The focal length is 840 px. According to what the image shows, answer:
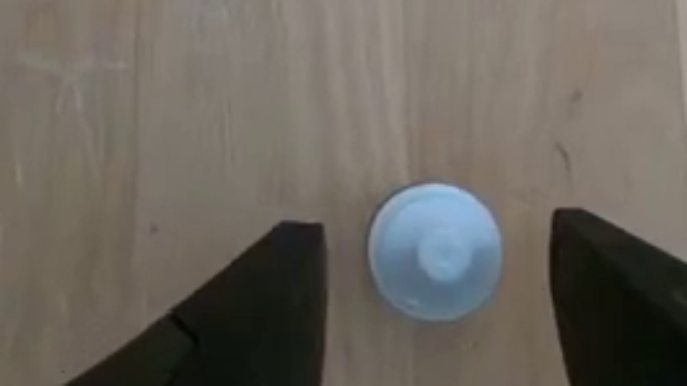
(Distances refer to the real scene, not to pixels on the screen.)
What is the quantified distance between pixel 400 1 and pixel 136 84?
0.047 m

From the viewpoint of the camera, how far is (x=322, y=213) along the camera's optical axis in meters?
0.138

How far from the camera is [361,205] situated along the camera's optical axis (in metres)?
0.138

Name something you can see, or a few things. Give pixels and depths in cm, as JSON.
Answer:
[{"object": "single small white-capped vial", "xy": [434, 252], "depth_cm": 10.2}]

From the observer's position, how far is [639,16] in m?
0.139

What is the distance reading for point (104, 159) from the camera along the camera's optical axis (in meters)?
0.140

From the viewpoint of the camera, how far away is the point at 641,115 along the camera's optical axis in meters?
0.138

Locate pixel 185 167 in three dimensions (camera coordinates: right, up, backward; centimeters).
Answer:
(-2.6, 0.4, -13.9)

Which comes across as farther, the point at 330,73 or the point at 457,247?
the point at 330,73

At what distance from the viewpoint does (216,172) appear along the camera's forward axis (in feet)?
0.456

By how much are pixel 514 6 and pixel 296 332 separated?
8.1cm

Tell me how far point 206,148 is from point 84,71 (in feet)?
0.082

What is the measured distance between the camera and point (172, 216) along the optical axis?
139 mm

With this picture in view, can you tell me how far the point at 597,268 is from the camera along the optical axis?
8.9cm

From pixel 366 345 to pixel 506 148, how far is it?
3.9 centimetres

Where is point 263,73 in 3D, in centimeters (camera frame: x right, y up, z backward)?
(-1.3, 2.0, -14.0)

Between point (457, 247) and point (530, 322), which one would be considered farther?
point (530, 322)
